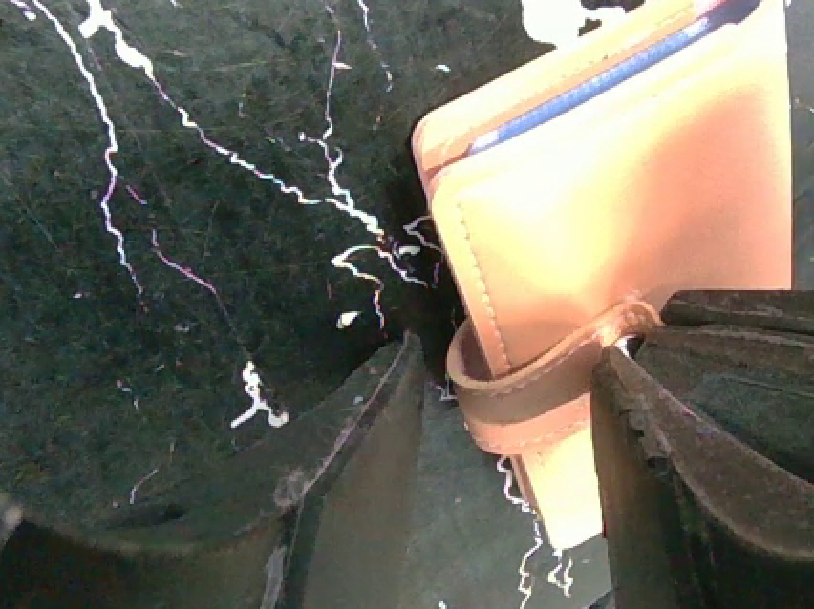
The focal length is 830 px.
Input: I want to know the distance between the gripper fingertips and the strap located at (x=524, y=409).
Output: Around 1.1 cm
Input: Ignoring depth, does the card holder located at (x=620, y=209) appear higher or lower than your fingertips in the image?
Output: Higher
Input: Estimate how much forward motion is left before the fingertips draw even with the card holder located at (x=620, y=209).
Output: Around 1.3 cm
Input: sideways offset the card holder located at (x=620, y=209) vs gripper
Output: Right: 2.0 cm
